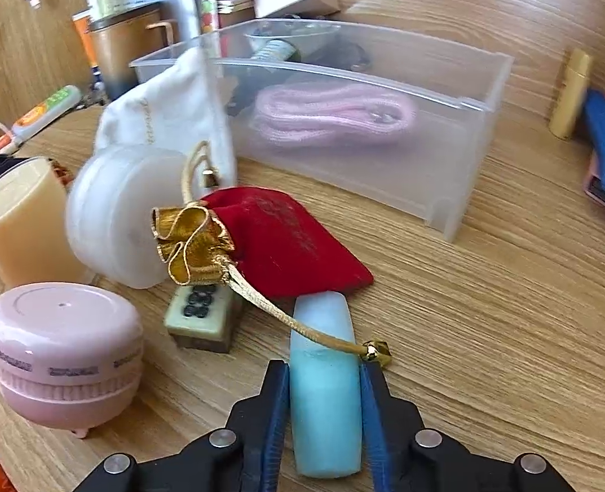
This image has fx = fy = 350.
Input: Does this frame include the light blue bar?
Output: yes
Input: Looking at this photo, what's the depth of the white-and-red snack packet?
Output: I don't see the white-and-red snack packet anywhere in the frame.
Input: What's the distance to the surface at 214,116 from the camera position?
Output: 19.2 centimeters
Input: Point to a red velvet pouch, then give the depth in cm.
Output: 290,244, 13.6 centimeters
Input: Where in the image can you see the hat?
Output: No hat in view, so I can't say.
